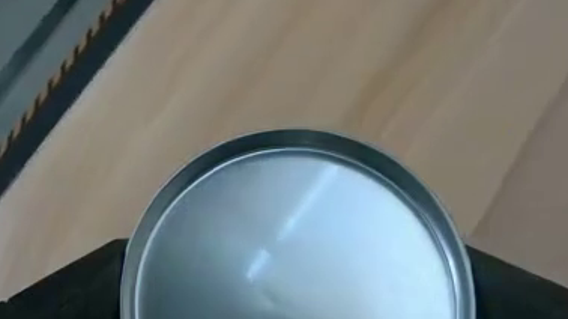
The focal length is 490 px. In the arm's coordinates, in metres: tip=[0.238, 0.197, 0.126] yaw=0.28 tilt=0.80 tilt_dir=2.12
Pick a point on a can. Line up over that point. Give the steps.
Can: at (293, 295)
Going straight down, the gripper lands at: (286, 261)
Gap right in the image: about 0.004 m
Gap up in the image: about -0.009 m
Image right, in the arm's axes = (cos(yaw), sin(yaw)) = (cos(0.28), sin(0.28)) = (0.961, 0.276)
Image up, in the arm's axes = (-sin(yaw), cos(yaw)) = (-0.276, 0.961)
Move = gap right * image right + gap up * image up = 0.004 * (0.961, 0.276) + (-0.009) * (-0.276, 0.961) = (0.006, -0.008) m
New position = tip + move = (0.238, 0.197) + (0.006, -0.008) = (0.244, 0.189) m
Distance to move = sqrt(0.006^2 + (-0.008)^2) = 0.010 m
Lined up before the move (within 0.02 m)? 0.010 < 0.02, so yes
